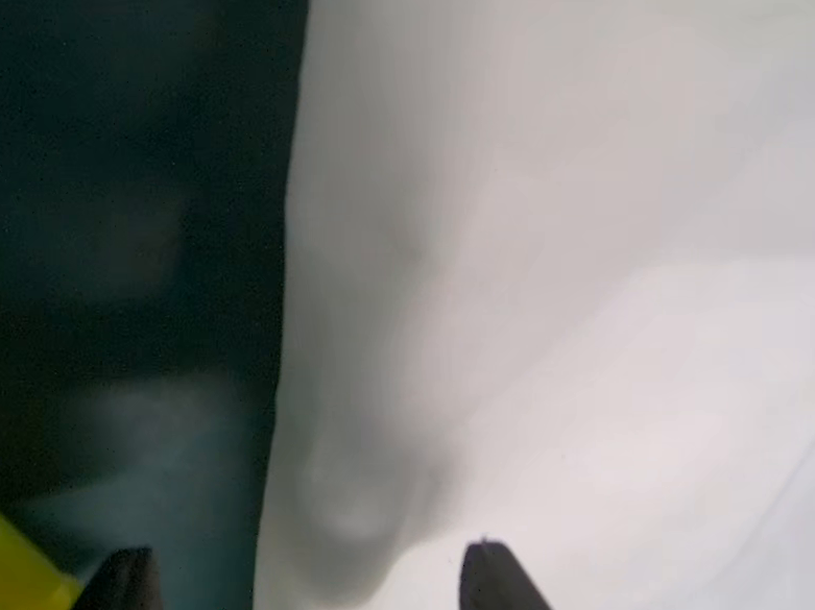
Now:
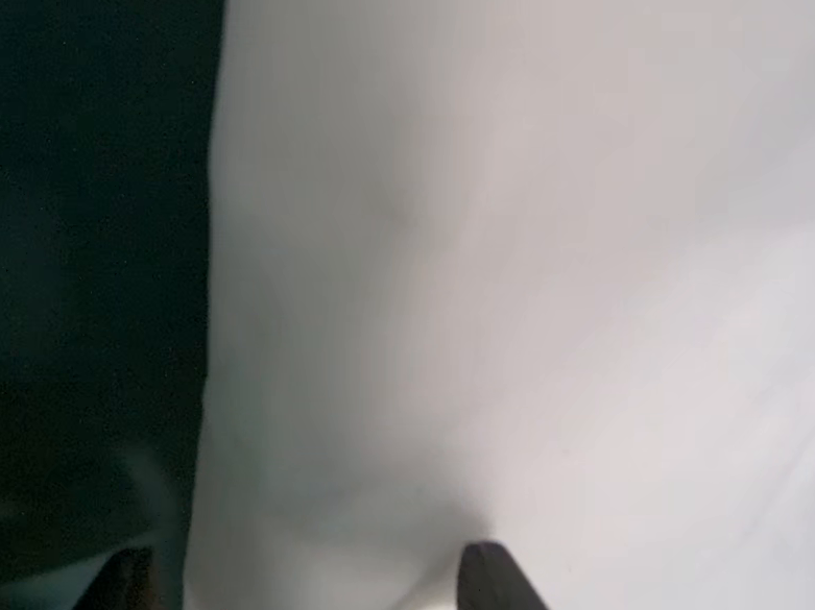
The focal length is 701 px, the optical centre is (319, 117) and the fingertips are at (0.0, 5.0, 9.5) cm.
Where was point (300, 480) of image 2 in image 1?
[337, 460]
